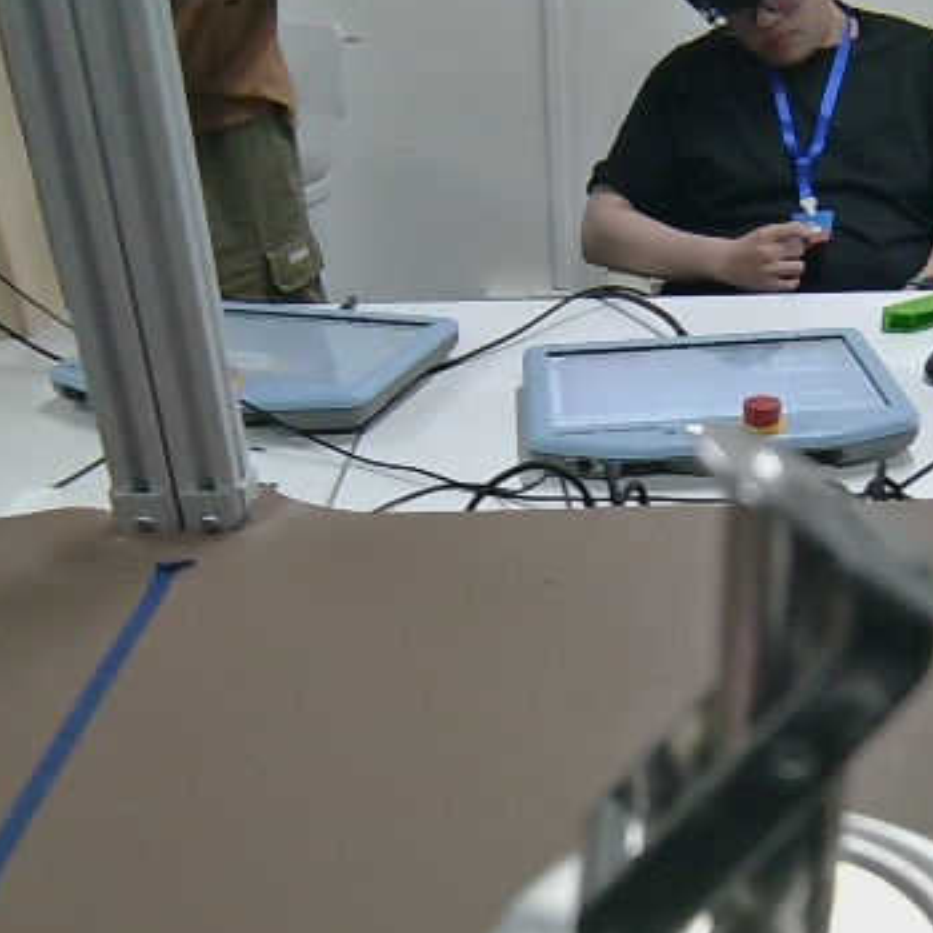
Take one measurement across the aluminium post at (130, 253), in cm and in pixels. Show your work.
Real size ≈ 6.7 cm
Edges: (59, 271), (210, 235)
Apparent size = √((210 - 59)² + (271 - 235)²) = 155 px
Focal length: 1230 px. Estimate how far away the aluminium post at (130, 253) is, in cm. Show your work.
Distance from the camera = focal length × real size / apparent size = 1230 × 6.7 / 155 = 53.2 cm
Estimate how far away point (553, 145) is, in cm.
234.8
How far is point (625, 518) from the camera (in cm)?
63.7
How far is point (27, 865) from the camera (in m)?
0.423
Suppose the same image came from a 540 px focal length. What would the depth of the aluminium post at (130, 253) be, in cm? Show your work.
Distance from the camera = focal length × real size / apparent size = 540 × 6.7 / 155 = 23.3 cm
